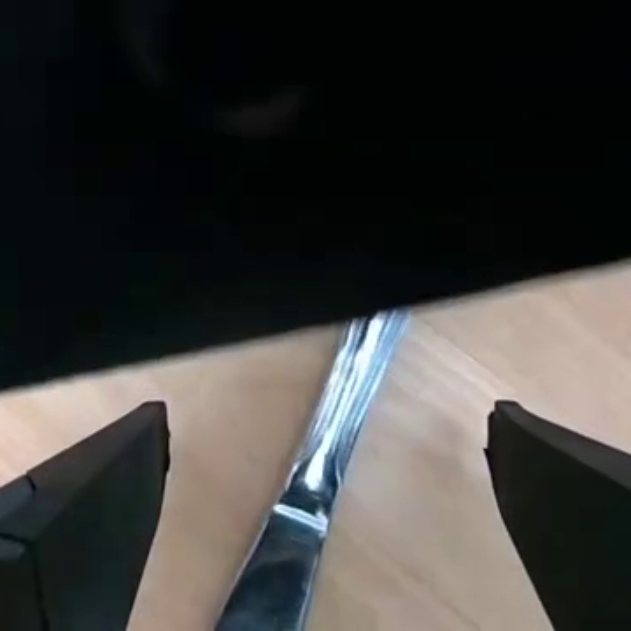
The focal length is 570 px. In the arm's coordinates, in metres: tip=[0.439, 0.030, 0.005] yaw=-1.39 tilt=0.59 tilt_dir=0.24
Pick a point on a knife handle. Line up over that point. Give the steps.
Knife handle: at (330, 430)
Spot straight below the gripper: (325, 417)
Offset right in the image ≈ 0.000 m
Offset up in the image ≈ -0.003 m
Image right, in the arm's axes = (cos(yaw), sin(yaw)) = (cos(-1.39), sin(-1.39)) = (0.180, -0.984)
Image up, in the arm's axes = (-sin(yaw), cos(yaw)) = (0.984, 0.180)
Move = offset right * image right + offset up * image up = 0.000 * (0.180, -0.984) + (-0.003) * (0.984, 0.180) = (-0.003, -0.001) m
Target = tip + move = (0.439, 0.030) + (-0.003, -0.001) = (0.436, 0.029) m
Distance to move = sqrt((-0.003)^2 + (-0.001)^2) = 0.003 m
Lined up to begin with (within 0.02 m)? 0.003 < 0.02, so yes
